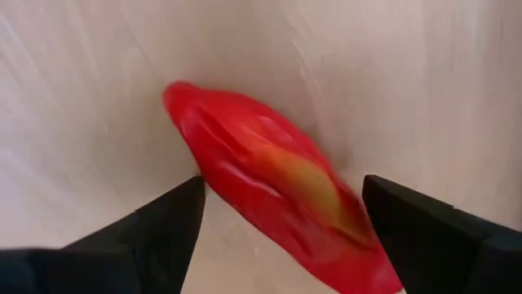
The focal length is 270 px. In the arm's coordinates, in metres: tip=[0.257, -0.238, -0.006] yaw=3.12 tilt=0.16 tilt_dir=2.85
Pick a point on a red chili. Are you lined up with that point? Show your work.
Red chili: at (273, 184)
Where the gripper would land: (285, 192)
Error right in the picture ~ -0.007 m
Error up in the picture ~ 0.012 m
Picture right, in the arm's axes = (cos(yaw), sin(yaw)) = (cos(3.12), sin(3.12)) = (-1.000, 0.022)
Picture up, in the arm's axes = (-sin(yaw), cos(yaw)) = (-0.022, -1.000)
Move = error right * picture right + error up * picture up = -0.007 * (-1.000, 0.022) + 0.012 * (-0.022, -1.000) = (0.007, -0.012) m
Target = tip + move = (0.257, -0.238) + (0.007, -0.012) = (0.264, -0.250) m
Distance to move = sqrt(0.007**2 + (-0.012)**2) = 0.014 m
Lined up (within 0.02 m)? 0.014 < 0.02, so yes
